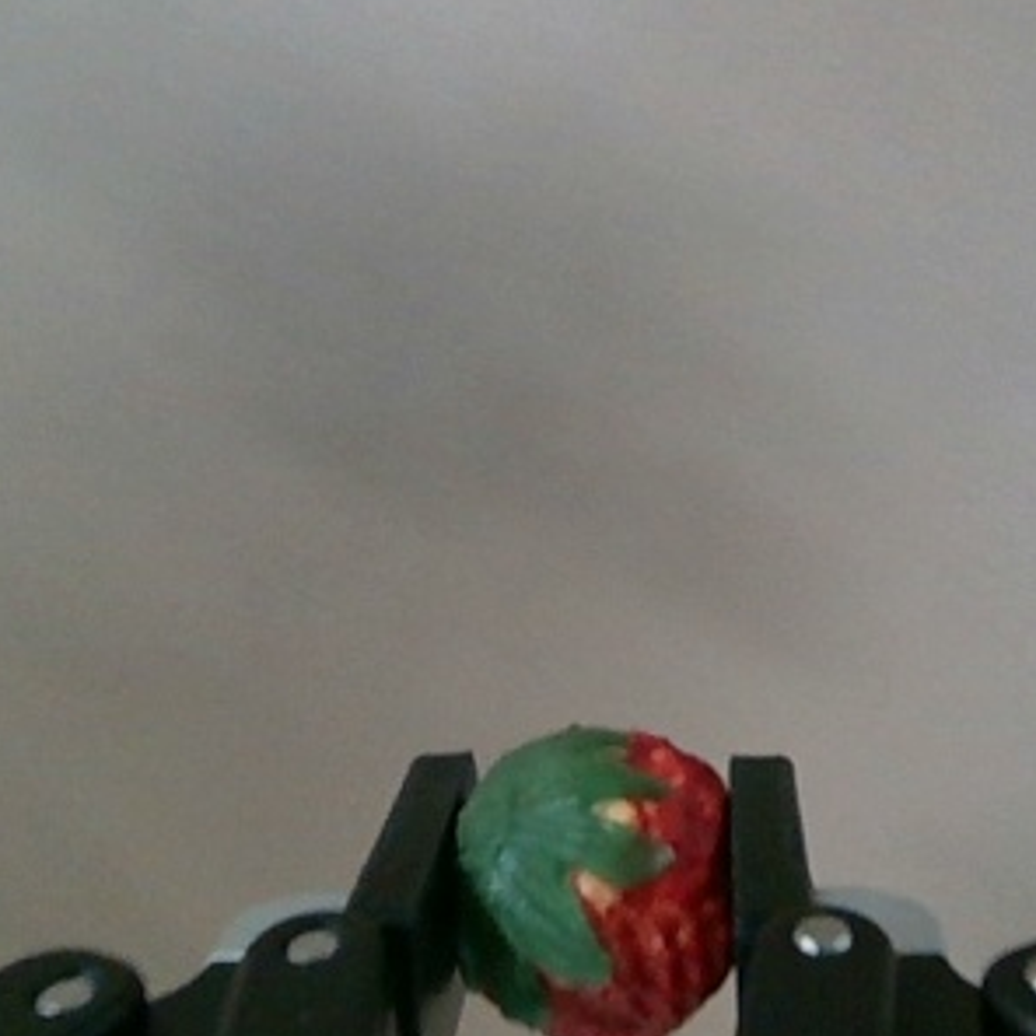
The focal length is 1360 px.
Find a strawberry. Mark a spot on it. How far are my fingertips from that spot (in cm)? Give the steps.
Where the fingertips would meet: pixel (601, 827), depth ≈ 16.4 cm
Strawberry: pixel (593, 834), depth ≈ 12.6 cm
Ahead = object depth − fingertip depth = 12.6 − 16.4 = -3.8 cm
Right of the fingertips ≈ 0.2 cm
Down from the fingertips ≈ -1.3 cm
Distance = √(ahead² + right² + down²) = √((-3.8)² + 0.2² + (-1.3)²) = 4.0 cm
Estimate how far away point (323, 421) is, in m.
0.323
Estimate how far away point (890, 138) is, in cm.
30.3
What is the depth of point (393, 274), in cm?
32.1
